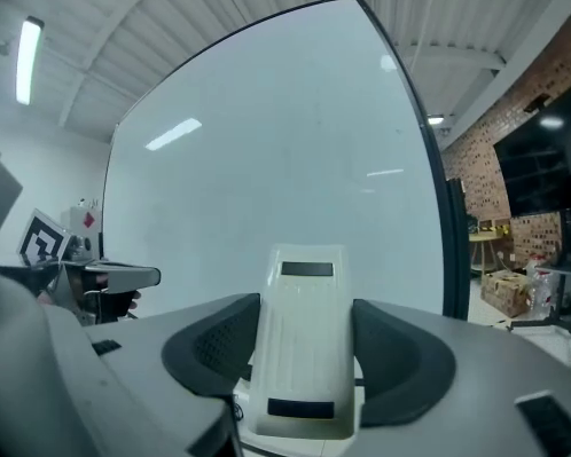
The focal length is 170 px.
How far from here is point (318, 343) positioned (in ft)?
0.317

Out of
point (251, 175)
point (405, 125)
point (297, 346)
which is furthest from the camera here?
point (251, 175)

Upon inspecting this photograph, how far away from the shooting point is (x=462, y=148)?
5.598ft

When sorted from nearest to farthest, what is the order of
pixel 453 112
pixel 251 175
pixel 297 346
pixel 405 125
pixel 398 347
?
pixel 398 347, pixel 297 346, pixel 405 125, pixel 251 175, pixel 453 112

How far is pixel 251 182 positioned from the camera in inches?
11.04

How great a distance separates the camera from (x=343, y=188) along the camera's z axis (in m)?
0.226

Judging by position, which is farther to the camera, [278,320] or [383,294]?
[383,294]

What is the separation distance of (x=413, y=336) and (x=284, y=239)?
21.3cm

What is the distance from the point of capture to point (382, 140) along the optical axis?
0.203 metres

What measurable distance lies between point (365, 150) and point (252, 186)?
183 millimetres

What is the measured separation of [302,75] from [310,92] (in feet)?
0.164

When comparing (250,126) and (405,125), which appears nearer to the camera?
(405,125)

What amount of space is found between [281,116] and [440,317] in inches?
12.71

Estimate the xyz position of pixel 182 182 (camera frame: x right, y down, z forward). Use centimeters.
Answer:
(-22.3, -9.4, 34.6)

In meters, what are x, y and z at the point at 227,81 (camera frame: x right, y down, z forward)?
(-0.143, -0.325, 0.311)

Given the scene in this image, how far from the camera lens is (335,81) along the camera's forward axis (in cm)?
22.6

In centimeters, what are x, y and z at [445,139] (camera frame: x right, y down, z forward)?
(279.5, -157.3, 204.1)

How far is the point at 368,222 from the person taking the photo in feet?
0.699

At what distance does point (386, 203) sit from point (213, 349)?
232mm

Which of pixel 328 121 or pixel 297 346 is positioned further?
pixel 328 121

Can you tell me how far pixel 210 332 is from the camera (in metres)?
0.070

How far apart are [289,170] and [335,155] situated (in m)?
0.073

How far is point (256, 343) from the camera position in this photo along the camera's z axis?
0.103m
